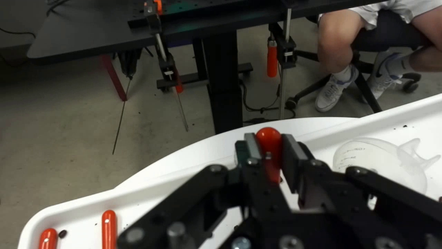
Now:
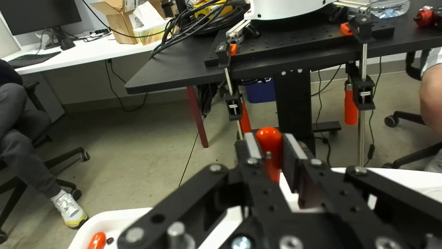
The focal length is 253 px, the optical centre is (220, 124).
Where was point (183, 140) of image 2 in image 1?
[97, 95]
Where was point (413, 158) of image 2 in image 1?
[309, 91]
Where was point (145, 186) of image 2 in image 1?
[62, 151]
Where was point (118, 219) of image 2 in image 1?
[66, 210]
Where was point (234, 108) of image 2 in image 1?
[169, 75]
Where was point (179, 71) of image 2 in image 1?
[97, 34]
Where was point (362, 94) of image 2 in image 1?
[285, 54]
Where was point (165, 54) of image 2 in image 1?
[70, 7]
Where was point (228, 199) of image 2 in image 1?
on the gripper
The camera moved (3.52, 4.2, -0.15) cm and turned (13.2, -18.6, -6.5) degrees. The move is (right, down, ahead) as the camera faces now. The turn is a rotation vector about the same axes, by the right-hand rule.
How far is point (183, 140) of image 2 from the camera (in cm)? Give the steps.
Same point in image 1: (97, 95)
Lens distortion: small
Corrected for the turn = (97, 95) rotated by (-13.2, 18.6, 6.5) degrees = (188, 146)
Shift in y = 146 − 140 = 6 px, too small to triangulate
Depth by eye ≈ 171.1 cm
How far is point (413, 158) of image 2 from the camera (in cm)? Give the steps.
Same point in image 1: (309, 91)
Lens distortion: small
Corrected for the turn = (309, 91) rotated by (-13.2, 18.6, 6.5) degrees = (418, 167)
Shift in y = 167 − 158 = 9 px, too small to triangulate
Depth by eye ≈ 116.8 cm
